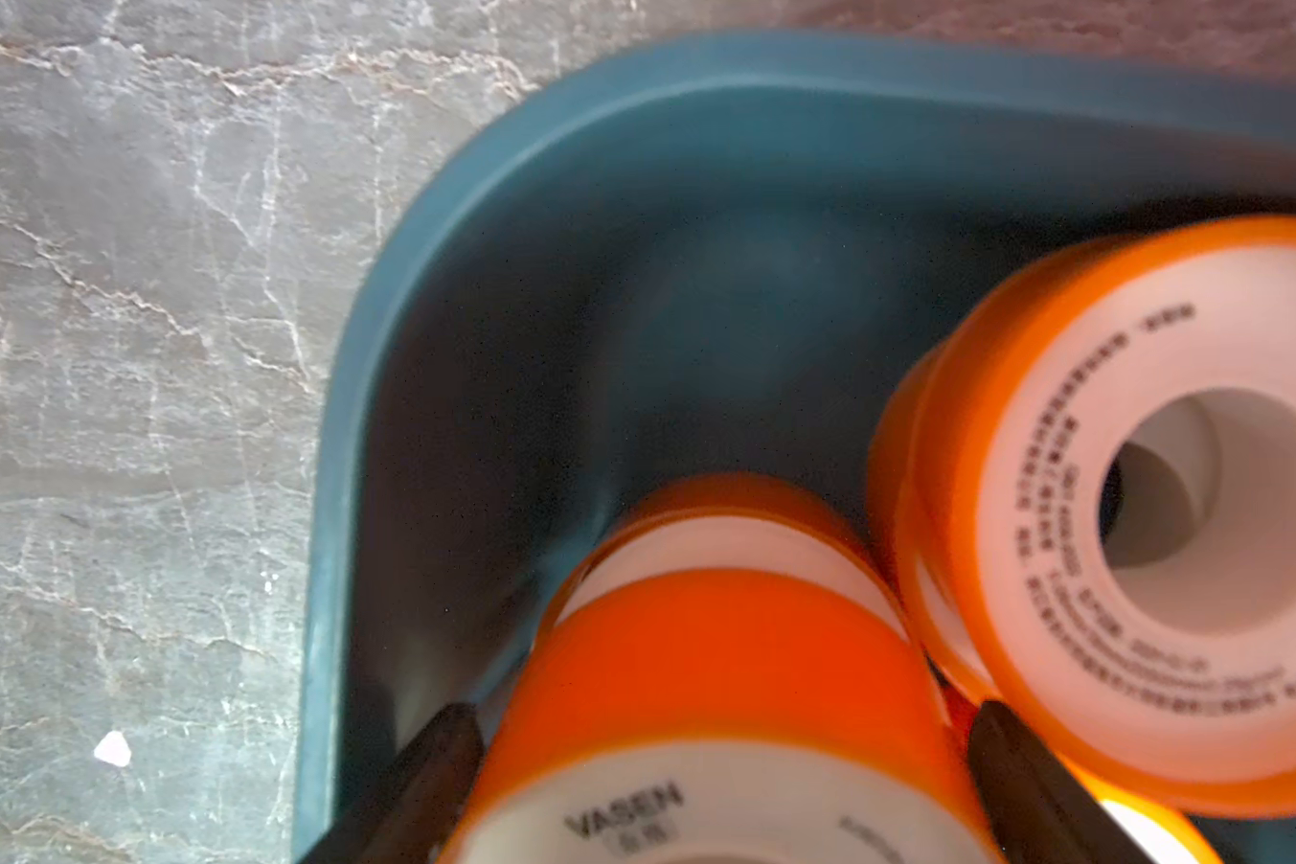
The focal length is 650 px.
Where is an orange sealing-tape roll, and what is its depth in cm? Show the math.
Location: (1250, 649)
Edge pixels: (1174, 231), (1284, 815)
Apparent size = sqrt((1284 - 1174)^2 + (815 - 231)^2) = 594 px
Physical size: about 7.1 cm
Depth = focal length * physical size / apparent size = 650 * 7.1 / 594 = 7.8 cm
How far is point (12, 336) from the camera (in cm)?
14.6
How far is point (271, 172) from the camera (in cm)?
13.8
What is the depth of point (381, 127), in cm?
13.6
